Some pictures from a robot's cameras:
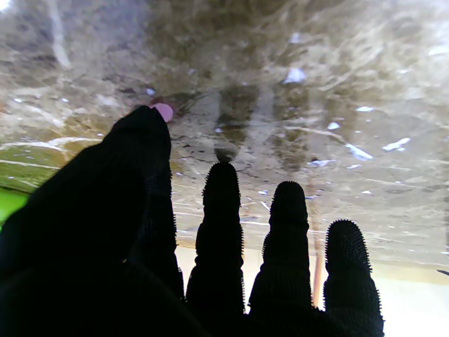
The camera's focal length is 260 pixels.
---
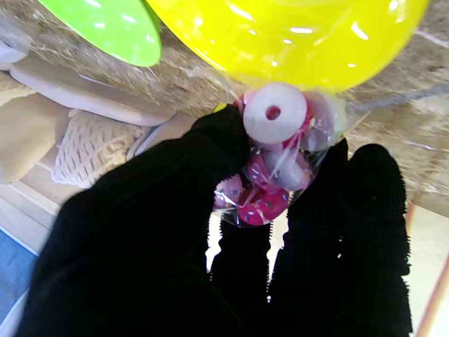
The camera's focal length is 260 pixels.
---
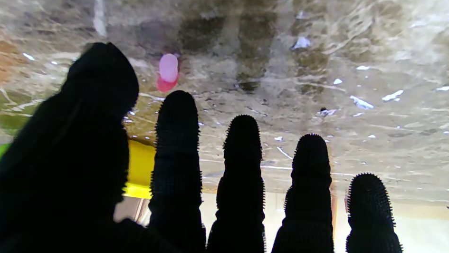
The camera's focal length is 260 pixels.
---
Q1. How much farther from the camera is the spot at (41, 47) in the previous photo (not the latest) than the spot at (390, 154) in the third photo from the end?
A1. 43.3 centimeters

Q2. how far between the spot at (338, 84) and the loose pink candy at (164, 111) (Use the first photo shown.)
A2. 6.6 centimeters

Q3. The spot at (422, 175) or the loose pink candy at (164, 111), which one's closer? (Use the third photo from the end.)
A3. the loose pink candy at (164, 111)

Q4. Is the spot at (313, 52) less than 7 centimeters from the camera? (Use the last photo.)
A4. no

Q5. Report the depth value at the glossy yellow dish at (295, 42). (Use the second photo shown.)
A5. 15.2 centimeters

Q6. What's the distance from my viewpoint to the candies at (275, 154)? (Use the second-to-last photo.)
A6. 10.1 centimeters

